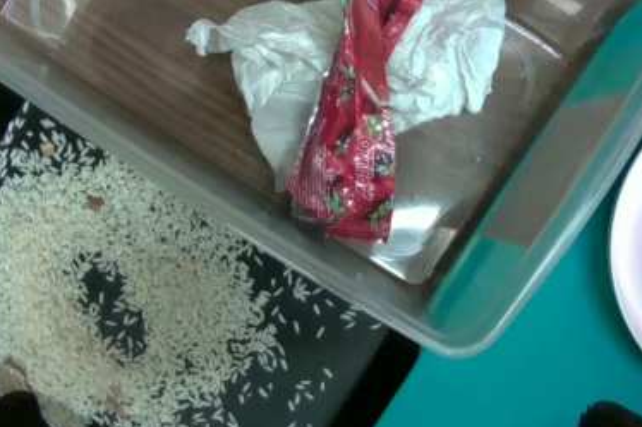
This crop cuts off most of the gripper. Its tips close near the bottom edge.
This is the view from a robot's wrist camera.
> What's the forward offset of the white napkin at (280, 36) from the fingertips along the tool axis? [cm]
Approximately 20.1 cm
> Which way in the onboard image, up or down, gets the tool pointing at the white napkin?
Up
> Left/right offset of the white napkin with respect to the end effector? [cm]
1.6 cm left
